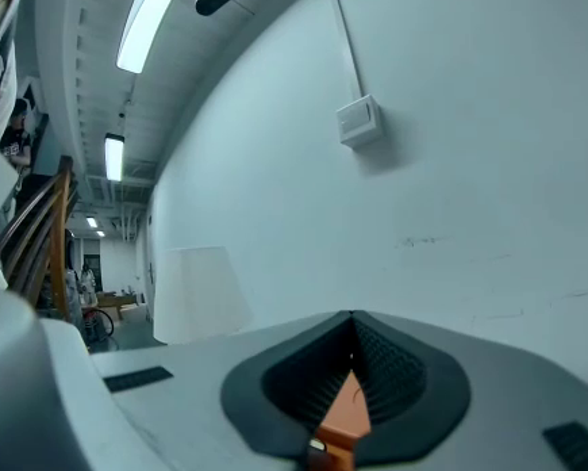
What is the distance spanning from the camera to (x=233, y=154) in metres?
0.838

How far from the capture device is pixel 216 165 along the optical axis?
97.0cm

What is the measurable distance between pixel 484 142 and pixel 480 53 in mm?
190

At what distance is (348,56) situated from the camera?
0.393m

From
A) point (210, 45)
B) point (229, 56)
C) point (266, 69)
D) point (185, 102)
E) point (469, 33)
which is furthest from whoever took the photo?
point (185, 102)

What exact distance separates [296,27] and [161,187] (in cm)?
237.6

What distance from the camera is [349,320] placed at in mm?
102

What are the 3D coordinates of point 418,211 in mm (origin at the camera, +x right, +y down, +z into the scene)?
(213, -38, 308)

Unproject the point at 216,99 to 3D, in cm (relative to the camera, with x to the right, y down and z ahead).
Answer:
(-49.9, -77.5, 107.5)

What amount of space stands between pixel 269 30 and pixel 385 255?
1100 millimetres

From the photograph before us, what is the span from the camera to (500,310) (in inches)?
8.24

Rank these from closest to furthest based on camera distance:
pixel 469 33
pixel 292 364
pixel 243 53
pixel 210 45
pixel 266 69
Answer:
pixel 292 364
pixel 469 33
pixel 266 69
pixel 243 53
pixel 210 45

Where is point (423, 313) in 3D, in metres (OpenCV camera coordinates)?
(0.221, 0.147, 0.308)

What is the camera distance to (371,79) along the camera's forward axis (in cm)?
35.6

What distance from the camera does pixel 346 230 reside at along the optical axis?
425 millimetres

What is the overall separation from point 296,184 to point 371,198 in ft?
0.743

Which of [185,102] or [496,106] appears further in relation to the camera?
[185,102]

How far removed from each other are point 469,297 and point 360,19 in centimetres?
72.4

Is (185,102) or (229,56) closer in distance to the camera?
(229,56)

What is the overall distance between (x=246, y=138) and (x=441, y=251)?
29.84 inches

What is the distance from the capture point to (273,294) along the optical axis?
0.630m

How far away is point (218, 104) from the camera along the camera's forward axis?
41.04 inches

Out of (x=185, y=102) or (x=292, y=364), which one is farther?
(x=185, y=102)
